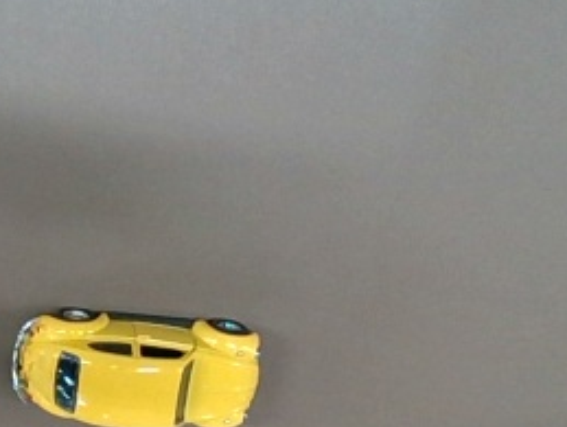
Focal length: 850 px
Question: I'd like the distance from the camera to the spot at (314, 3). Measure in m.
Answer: approx. 0.361 m

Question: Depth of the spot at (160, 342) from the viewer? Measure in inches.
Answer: approx. 14.0 in

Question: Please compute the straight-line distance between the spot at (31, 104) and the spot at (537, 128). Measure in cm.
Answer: approx. 22.1 cm

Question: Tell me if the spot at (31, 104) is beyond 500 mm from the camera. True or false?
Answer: false

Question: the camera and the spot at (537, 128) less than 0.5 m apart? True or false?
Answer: true

